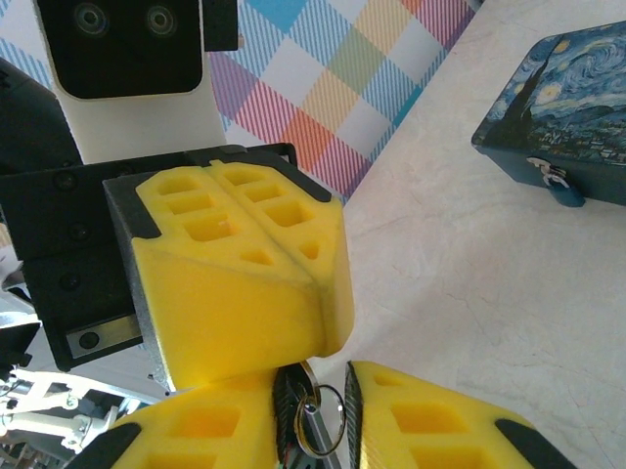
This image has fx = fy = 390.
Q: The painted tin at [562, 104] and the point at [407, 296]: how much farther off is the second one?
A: about 6.0 inches
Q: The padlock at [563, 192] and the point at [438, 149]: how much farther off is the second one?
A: about 8.9 inches
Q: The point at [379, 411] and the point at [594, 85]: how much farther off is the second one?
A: about 9.5 inches
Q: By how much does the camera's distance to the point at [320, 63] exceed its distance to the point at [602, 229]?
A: about 14.5 inches
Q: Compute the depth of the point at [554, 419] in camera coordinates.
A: about 11.3 inches
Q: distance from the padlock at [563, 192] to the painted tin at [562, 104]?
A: about 3.1 inches
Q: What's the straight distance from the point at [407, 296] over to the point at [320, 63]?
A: about 17.9 inches
